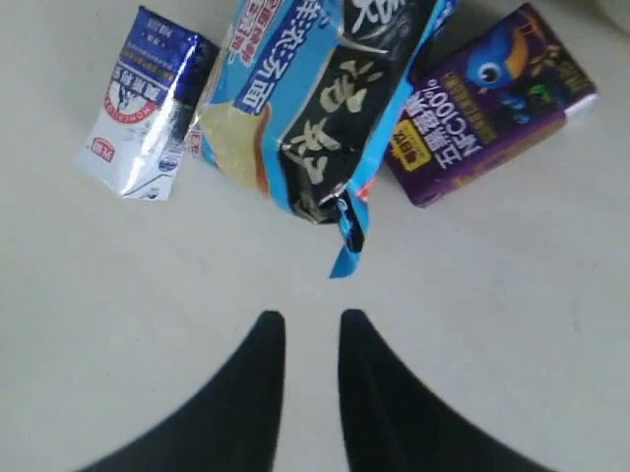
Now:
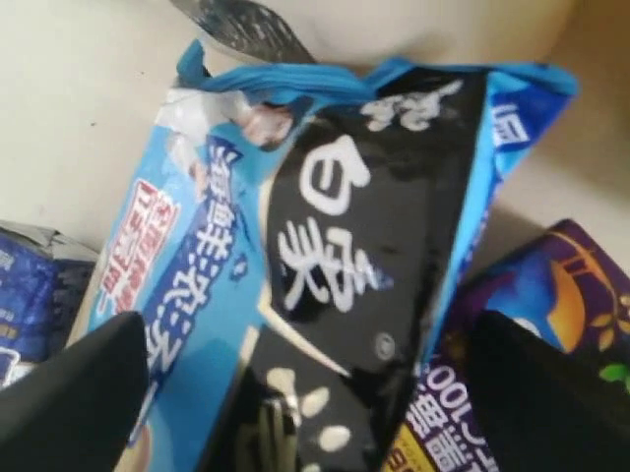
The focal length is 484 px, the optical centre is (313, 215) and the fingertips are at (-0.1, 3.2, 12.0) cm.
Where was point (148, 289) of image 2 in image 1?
[264, 42]
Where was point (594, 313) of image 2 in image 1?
[532, 56]
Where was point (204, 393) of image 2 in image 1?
[303, 82]
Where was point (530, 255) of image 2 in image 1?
[501, 24]
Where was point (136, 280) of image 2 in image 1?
[256, 39]
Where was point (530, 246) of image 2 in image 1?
[502, 19]
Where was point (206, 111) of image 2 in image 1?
out of view
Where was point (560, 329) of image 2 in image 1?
[511, 67]
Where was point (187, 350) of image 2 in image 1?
[291, 66]
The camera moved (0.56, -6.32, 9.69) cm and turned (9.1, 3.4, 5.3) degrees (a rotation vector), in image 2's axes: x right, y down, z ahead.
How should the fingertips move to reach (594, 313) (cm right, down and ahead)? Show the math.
Match in image 1: (532, 56)
Lens distortion: small
With the camera's turn undone = (532, 56) rotated by (-9.1, -3.4, -5.3) degrees = (479, 123)
Parallax in y = 123 - 313 = -190 px
Pixels from centre = 123 - 215 = -92 px
Depth = (focal length * move down - pixels from centre * move ahead) / parallax = (484 * (-6.32) - (-92) * 9.69) / (-190) = (-3058.88 - (-891.48)) / (-190) = -2167.4 / (-190) = 11.4 cm
Right of the camera = (x - centre x) * depth / focal length = (594 - 313) * 11.4 / 484 = 6.6 cm
Down from the camera = (y - centre y) * depth / focal length = (313 - 215) * 11.4 / 484 = 2.3 cm
Offset = (right, down, depth) - fingertips = (6.6, 2.3, 11.4) - (-0.1, 3.2, 12.0) = (6.7, -0.9, -0.6) cm
Between the fingers? no
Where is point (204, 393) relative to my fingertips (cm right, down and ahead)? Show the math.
Match in image 1: (303, 82)
Lens distortion: small
With the camera's turn undone = (303, 82) rotated by (-9.1, -3.4, -5.3) degrees = (266, 164)
Parallax in y = 164 - 393 = -229 px
Pixels from centre = 164 - 215 = -51 px
Depth = (focal length * move down - pixels from centre * move ahead) / parallax = (484 * (-6.32) - (-51) * 9.69) / (-229) = (-3058.88 - (-494.19)) / (-229) = -2564.69 / (-229) = 11.2 cm
Right of the camera = (x - centre x) * depth / focal length = (204 - 313) * 11.2 / 484 = -2.5 cm
Down from the camera = (y - centre y) * depth / focal length = (393 - 215) * 11.2 / 484 = 4.1 cm
Offset = (right, down, depth) - fingertips = (-2.5, 4.1, 11.2) - (-0.1, 3.2, 12.0) = (-2.4, 0.9, -0.8) cm
Between the fingers? maybe
